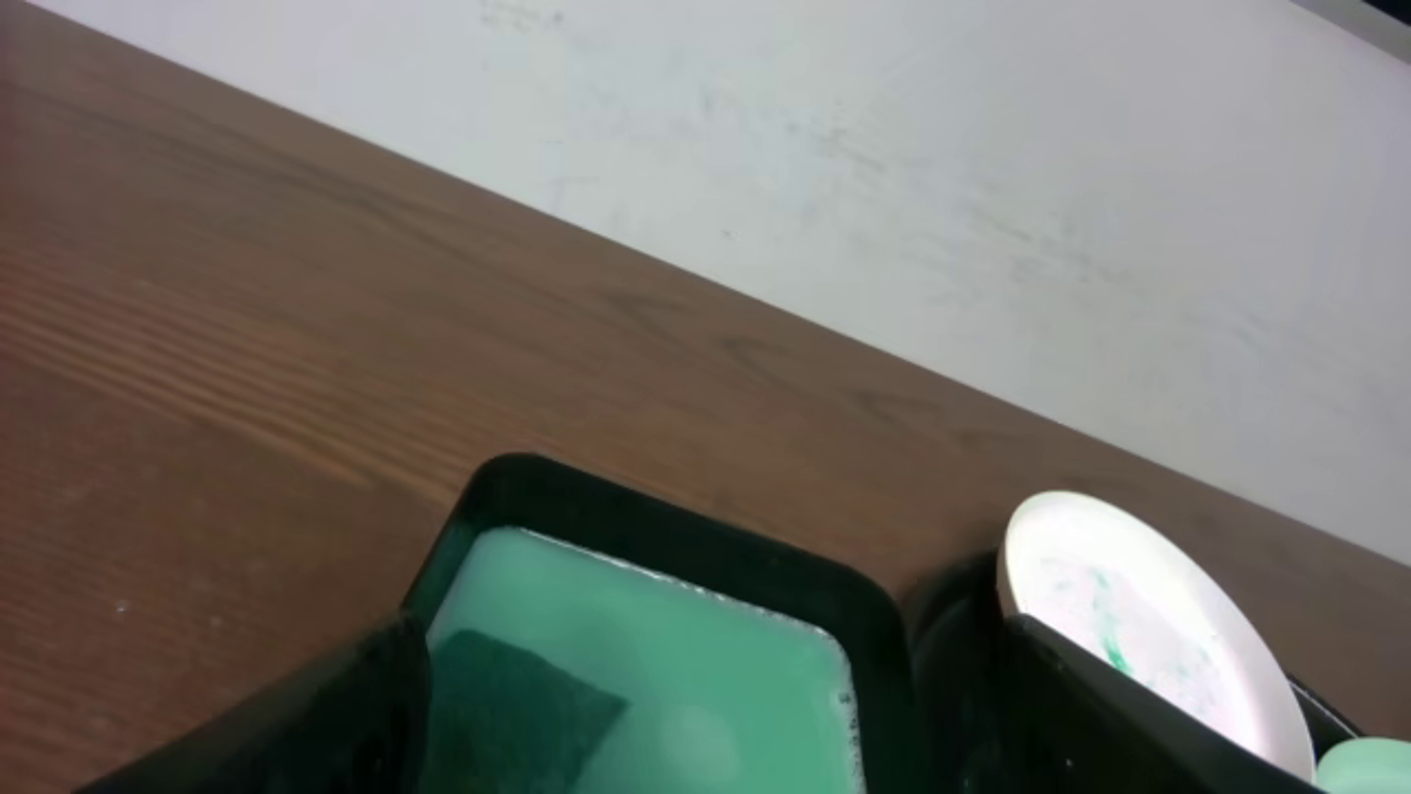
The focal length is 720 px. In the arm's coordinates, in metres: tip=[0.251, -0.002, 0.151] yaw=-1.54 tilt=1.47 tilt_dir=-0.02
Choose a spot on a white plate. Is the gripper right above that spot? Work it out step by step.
White plate: at (1099, 576)
Where the gripper would land: below the picture
Gap right in the picture ≈ 0.304 m
Gap up in the picture ≈ 0.235 m
Picture right, in the arm's axes = (cos(yaw), sin(yaw)) = (cos(-1.54), sin(-1.54)) = (0.031, -1.000)
Picture up, in the arm's axes = (-sin(yaw), cos(yaw)) = (1.000, 0.031)
Move = gap right · picture right + gap up · picture up = 0.304 · (0.031, -1.000) + 0.235 · (1.000, 0.031) = (0.244, -0.297) m
Target = tip + move = (0.251, -0.002) + (0.244, -0.297) = (0.495, -0.299) m
Distance to move = √(0.244² + (-0.297)²) = 0.384 m
Lined up (within 0.02 m)? 0.384 ≥ 0.02, so no
